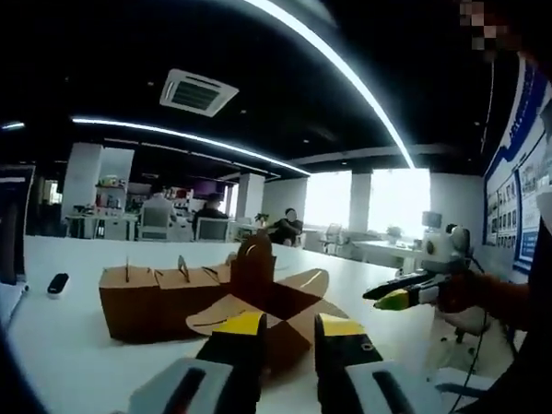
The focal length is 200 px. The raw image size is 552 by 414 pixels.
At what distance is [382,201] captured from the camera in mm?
3879

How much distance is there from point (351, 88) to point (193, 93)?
198.8 cm

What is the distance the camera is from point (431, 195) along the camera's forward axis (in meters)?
3.093

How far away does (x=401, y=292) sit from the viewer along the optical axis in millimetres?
198

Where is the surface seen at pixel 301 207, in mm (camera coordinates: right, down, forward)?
(701, -1, 5253)

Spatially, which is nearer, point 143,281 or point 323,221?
point 143,281

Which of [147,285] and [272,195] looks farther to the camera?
[272,195]

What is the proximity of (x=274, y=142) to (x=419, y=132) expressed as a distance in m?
2.893

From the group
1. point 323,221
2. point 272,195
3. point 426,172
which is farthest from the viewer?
point 272,195

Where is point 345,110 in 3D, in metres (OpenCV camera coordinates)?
(1.005, -1.477, 2.528)

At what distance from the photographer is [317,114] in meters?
2.789

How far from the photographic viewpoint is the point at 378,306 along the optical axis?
7.95 inches

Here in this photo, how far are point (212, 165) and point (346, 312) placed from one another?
18.906 ft

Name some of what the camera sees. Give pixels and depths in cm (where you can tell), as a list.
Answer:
- open brown paper box [273,308]: 29.5 cm
- white table [59,358]

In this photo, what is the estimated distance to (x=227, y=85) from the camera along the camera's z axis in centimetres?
192.0

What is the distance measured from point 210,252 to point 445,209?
4224 mm

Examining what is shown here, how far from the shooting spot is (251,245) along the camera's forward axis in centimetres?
26.4

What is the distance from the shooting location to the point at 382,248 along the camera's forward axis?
2.124 m
